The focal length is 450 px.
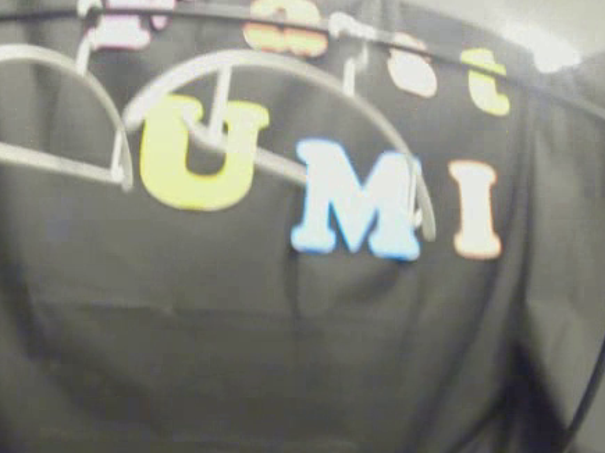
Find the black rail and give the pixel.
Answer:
(32, 15)

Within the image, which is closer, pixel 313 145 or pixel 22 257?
pixel 22 257

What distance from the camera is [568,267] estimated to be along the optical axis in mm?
1126

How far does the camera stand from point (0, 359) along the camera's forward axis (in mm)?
778

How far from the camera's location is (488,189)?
1.094m

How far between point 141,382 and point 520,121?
4.156ft

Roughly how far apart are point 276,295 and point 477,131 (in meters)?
0.726

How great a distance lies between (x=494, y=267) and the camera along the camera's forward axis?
1.107m

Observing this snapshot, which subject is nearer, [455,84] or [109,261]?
[109,261]

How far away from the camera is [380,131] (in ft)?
3.416

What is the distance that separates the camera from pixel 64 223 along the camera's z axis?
2.772 feet

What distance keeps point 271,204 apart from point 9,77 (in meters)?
0.731

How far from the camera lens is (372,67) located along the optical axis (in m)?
1.060

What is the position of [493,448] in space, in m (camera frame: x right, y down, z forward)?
(0.621, 0.721, 1.110)

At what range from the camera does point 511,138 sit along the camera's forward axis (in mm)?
1135

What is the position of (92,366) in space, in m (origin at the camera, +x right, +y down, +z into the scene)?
(-0.446, 0.337, 0.832)

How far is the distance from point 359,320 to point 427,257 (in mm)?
240
